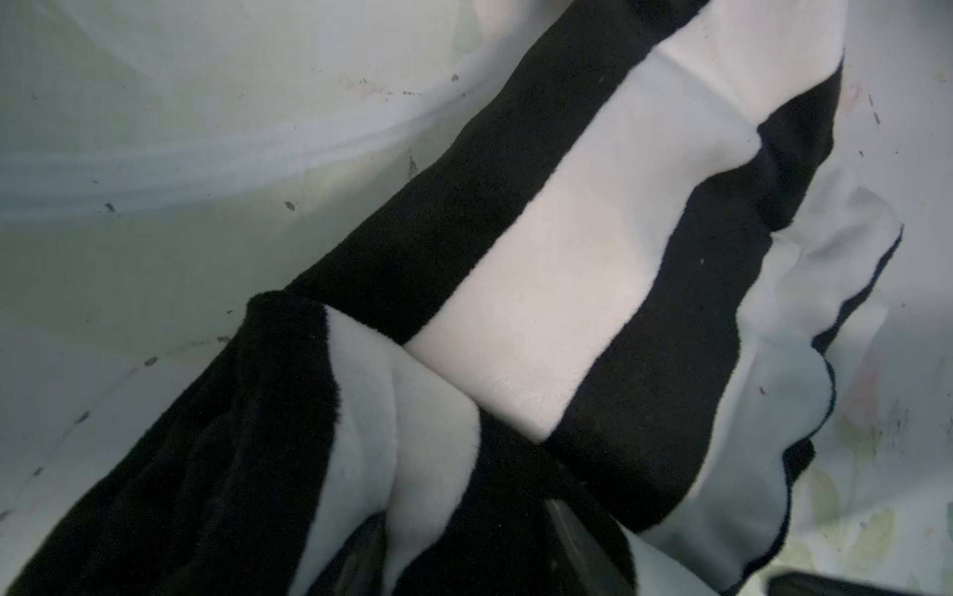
Q: Tell me whether the hand should shift up or down, as the wrist camera sees it, to point at the cloth @ (567, 283). Answer in a sentence.
A: To be aimed dead at the cloth @ (567, 283), I should move in my camera view up.
Q: gripper to the cloth @ (567, 283): go left or go right? Answer in a sentence.
A: To grasp the cloth @ (567, 283), the jaws have to slide right.
Q: Advance the TCP 6in along its approach direction: would it remain short of the cloth @ (567, 283)?
A: No.
